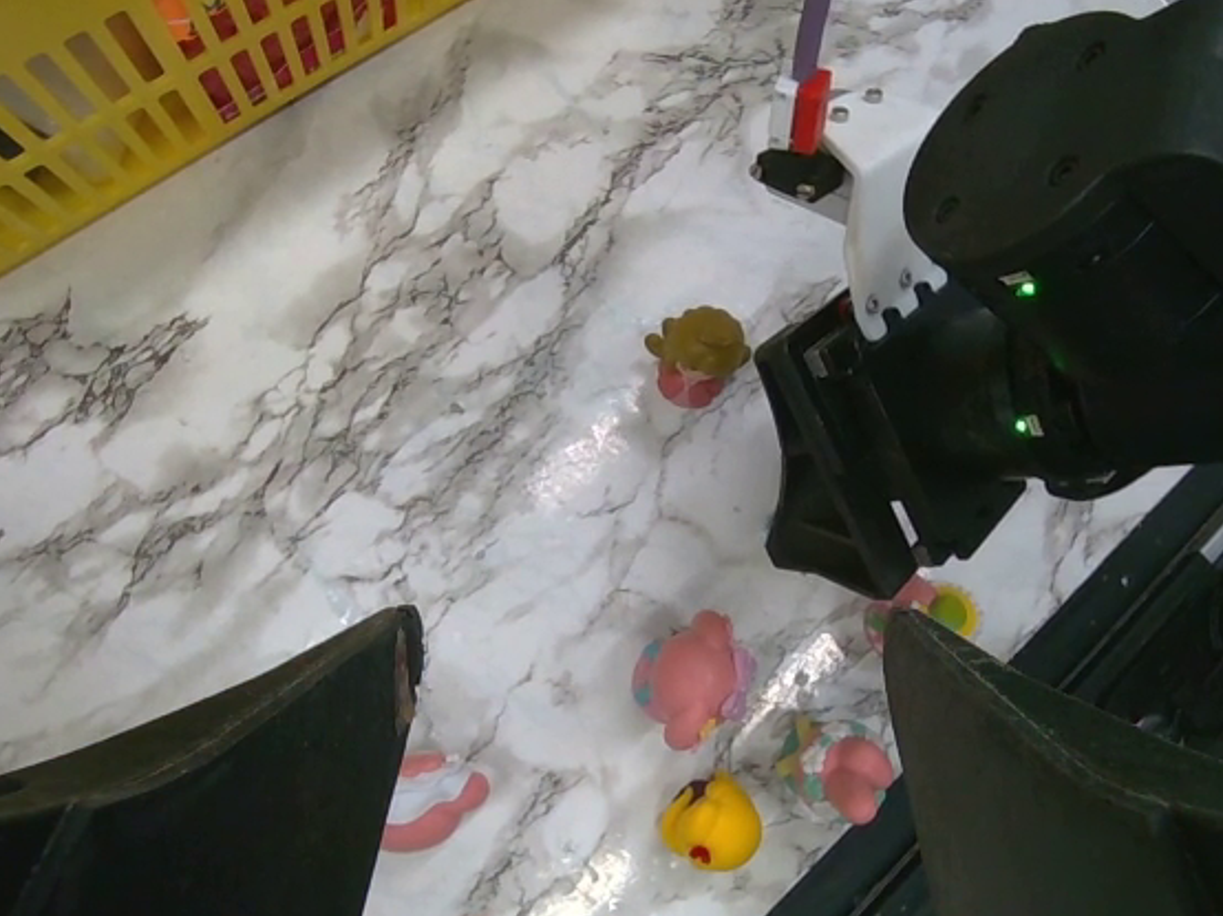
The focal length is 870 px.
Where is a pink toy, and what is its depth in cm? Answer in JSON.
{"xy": [692, 678], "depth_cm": 35.8}
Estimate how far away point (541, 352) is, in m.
0.420
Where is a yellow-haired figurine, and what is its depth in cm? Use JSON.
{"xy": [711, 826], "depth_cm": 35.1}
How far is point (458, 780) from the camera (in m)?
0.336
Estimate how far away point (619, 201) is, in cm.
43.9
